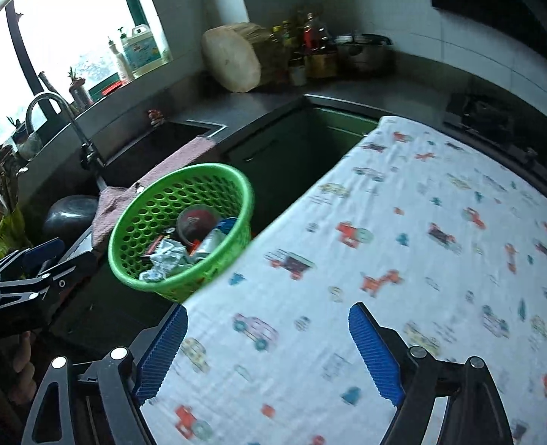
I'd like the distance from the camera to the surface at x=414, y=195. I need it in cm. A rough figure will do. about 30 centimetres
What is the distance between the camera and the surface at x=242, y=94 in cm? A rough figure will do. about 80 centimetres
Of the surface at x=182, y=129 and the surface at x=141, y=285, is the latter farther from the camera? no
